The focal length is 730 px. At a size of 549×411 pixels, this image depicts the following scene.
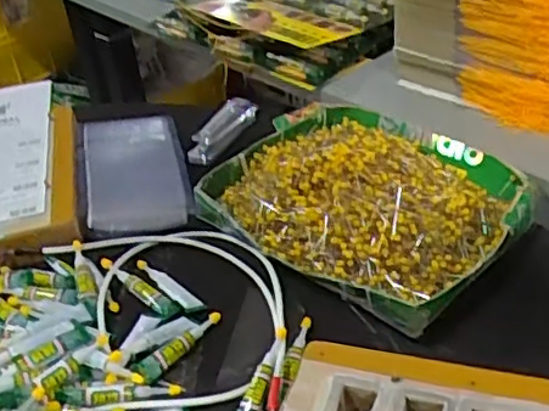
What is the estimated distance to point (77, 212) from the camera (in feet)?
2.227

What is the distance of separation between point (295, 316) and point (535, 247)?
22.5cm

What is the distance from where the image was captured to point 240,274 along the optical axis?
635 millimetres

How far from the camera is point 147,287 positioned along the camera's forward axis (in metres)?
0.619

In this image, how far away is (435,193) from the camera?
0.652 m

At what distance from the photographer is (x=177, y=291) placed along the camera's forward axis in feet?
2.021

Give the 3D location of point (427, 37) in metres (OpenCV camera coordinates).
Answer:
(0.177, -0.195, 0.834)

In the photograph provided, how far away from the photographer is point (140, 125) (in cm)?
81.3

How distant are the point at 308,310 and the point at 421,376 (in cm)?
13.9

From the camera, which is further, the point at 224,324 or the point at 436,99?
the point at 436,99

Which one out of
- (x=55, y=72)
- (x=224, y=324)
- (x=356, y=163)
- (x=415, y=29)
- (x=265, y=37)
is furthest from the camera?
(x=55, y=72)

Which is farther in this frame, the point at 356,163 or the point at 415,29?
the point at 415,29

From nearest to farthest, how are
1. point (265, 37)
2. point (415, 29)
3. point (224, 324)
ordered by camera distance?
point (224, 324) < point (415, 29) < point (265, 37)

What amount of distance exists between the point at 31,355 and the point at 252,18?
581mm

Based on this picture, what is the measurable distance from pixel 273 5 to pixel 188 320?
0.578m

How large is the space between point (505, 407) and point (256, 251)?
0.265 m

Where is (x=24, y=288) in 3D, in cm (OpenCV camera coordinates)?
(-21.4, 7.2, 63.3)

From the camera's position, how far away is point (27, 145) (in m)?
0.777

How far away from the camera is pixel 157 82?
91.43 inches

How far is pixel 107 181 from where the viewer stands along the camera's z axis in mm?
725

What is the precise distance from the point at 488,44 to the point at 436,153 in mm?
172

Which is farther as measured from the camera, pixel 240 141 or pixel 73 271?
pixel 240 141

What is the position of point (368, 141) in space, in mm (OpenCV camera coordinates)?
(91, -62, 705)
